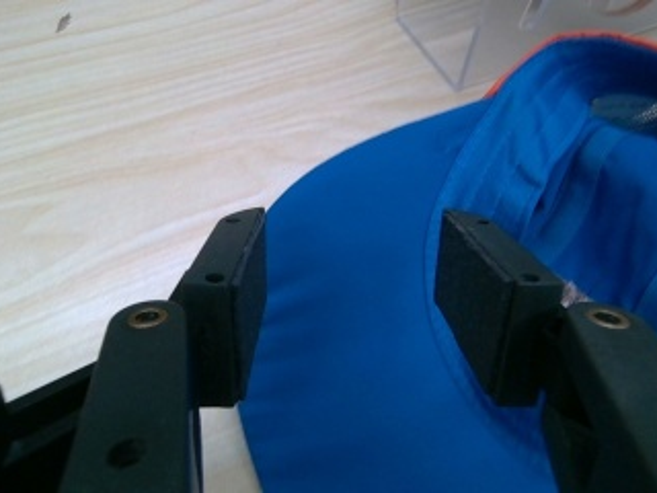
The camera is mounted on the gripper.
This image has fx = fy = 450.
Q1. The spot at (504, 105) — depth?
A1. 6.1 in

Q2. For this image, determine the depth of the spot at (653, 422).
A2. 2.0 in

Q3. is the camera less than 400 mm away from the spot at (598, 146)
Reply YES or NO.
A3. YES

